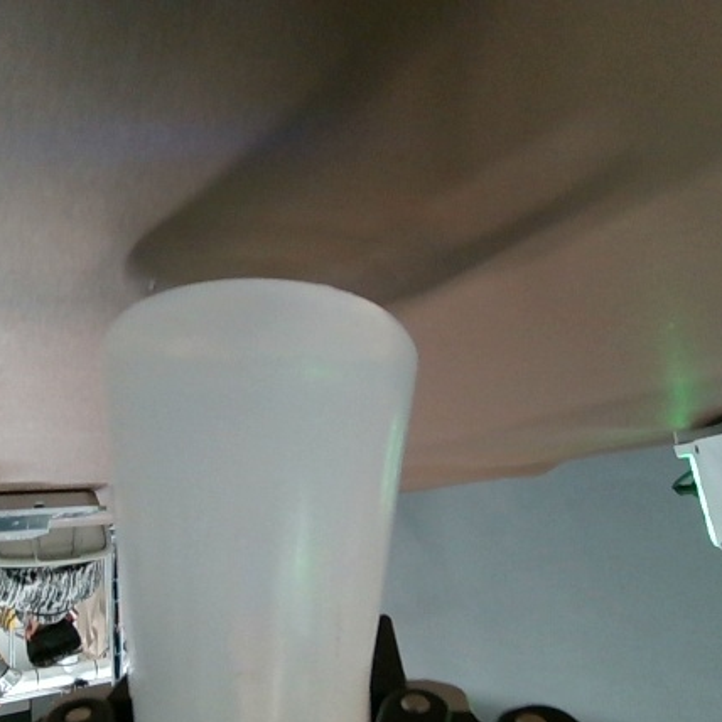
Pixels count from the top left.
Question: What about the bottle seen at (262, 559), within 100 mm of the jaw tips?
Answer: yep

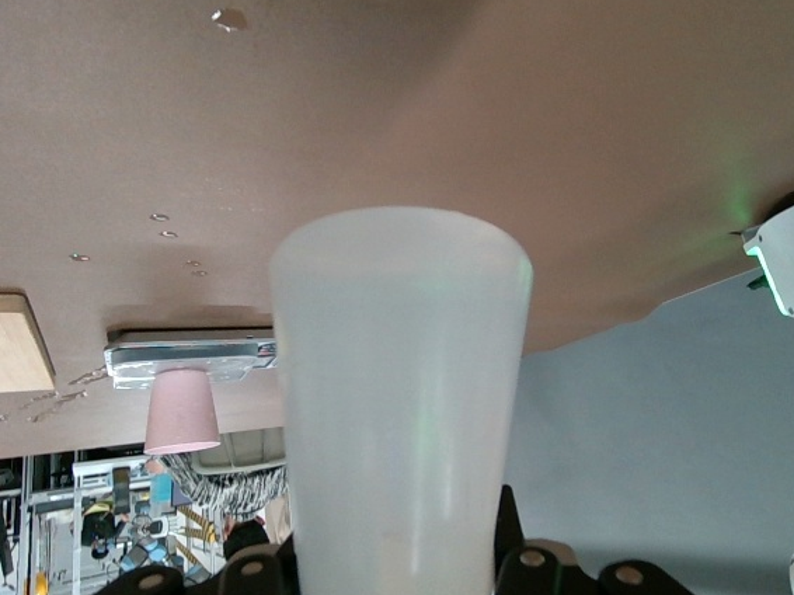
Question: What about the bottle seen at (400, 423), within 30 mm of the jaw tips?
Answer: nope

